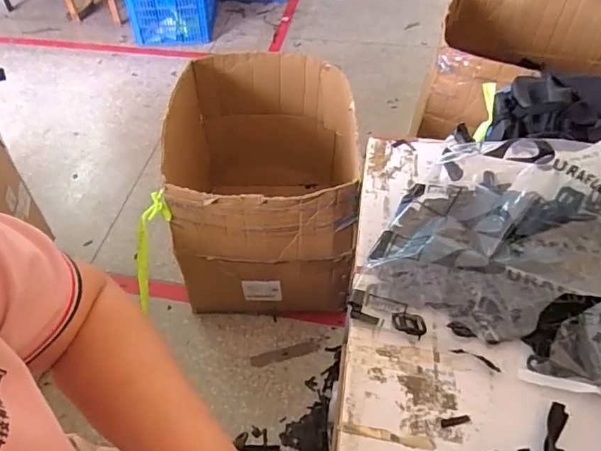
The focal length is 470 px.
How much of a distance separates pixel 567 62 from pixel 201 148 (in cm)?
122.4

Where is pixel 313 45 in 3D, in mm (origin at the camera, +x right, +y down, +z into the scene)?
(60, -925, 2460)

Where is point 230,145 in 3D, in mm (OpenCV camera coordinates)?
(-230, -258, 1532)

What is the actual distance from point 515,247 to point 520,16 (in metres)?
1.259

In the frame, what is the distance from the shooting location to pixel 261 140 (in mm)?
1519

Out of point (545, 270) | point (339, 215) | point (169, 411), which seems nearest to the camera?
point (169, 411)

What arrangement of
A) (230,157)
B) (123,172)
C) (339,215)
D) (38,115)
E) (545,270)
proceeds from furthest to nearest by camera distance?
(38,115) → (123,172) → (230,157) → (339,215) → (545,270)

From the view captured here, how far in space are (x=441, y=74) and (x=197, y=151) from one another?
2.515ft

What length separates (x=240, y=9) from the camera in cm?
253.1

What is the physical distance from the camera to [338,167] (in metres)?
1.519

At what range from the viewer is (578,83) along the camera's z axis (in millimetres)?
1013

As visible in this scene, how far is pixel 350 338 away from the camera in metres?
0.515

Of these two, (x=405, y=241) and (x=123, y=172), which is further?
(x=123, y=172)

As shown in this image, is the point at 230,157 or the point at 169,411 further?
the point at 230,157

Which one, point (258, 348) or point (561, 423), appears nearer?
point (561, 423)

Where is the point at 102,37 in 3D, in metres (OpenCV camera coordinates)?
(-1.009, -0.954, 2.351)

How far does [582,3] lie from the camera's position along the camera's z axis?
56.93 inches

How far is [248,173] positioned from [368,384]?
116.0 cm

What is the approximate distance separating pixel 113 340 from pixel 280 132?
1228 mm

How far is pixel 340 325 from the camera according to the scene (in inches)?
53.63

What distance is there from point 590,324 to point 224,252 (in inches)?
30.93

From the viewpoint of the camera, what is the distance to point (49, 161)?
1.765 meters

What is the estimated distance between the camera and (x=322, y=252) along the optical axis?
1.118 m
